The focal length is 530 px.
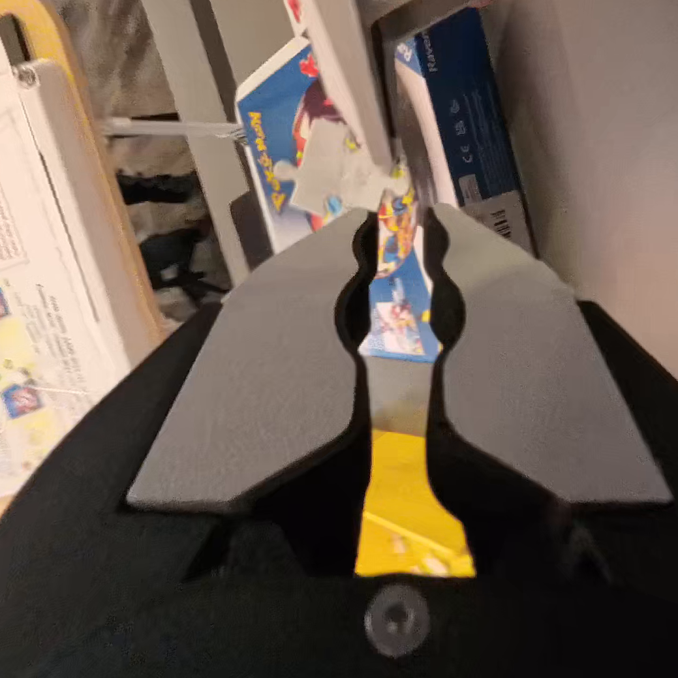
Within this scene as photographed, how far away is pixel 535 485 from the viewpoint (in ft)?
0.214

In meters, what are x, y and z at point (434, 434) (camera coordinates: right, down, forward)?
(0.014, 0.012, 0.075)

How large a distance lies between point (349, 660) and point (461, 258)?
0.071 m

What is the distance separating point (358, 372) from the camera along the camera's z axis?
0.082 meters

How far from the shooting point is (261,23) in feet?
1.334

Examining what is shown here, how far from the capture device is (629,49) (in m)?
0.183

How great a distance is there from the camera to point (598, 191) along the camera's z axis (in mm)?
219

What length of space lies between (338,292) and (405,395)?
1.112 ft

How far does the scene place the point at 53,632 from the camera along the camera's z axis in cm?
6.1

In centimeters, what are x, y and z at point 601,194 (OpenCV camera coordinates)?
(12.1, -6.6, 21.9)

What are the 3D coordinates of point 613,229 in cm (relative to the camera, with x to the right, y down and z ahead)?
(12.7, -5.0, 22.1)

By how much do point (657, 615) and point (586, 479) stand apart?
17 mm

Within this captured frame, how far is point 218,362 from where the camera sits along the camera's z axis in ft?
0.283

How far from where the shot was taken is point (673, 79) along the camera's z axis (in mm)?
174

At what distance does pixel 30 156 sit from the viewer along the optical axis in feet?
1.093
